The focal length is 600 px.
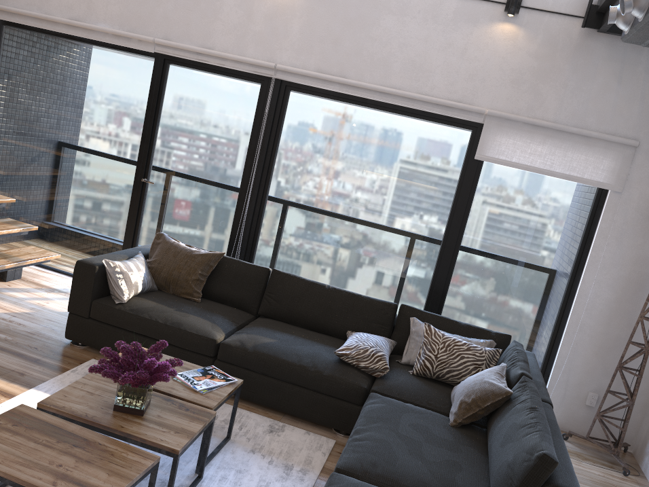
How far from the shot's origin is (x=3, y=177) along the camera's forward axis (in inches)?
214

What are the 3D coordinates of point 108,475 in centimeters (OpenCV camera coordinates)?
(-77, 83, 214)

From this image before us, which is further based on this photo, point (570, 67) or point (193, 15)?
point (193, 15)

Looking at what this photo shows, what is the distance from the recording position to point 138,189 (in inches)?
201

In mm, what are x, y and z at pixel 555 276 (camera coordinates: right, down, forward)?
(1706, 246, 4439)

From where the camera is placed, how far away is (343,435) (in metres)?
3.59

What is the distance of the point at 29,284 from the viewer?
493cm

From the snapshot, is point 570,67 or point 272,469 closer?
point 272,469

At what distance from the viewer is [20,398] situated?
125 inches

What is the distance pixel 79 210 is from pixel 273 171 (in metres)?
1.82

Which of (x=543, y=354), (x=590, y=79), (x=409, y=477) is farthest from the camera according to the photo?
(x=543, y=354)

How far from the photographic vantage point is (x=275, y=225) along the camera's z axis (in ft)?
16.1

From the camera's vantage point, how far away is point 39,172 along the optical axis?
5.34 metres

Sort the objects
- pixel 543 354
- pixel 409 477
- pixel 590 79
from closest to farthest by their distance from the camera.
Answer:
1. pixel 409 477
2. pixel 590 79
3. pixel 543 354

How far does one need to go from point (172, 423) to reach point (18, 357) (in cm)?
158

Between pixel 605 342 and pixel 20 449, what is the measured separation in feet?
12.5

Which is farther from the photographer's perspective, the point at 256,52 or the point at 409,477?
the point at 256,52

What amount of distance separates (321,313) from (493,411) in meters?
1.37

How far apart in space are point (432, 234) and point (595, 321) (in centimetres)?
132

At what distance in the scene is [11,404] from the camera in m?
3.09

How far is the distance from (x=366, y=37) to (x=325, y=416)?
273 centimetres

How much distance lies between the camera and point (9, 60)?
529 centimetres

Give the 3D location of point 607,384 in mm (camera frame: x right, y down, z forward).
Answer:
(2056, 1022, 4358)
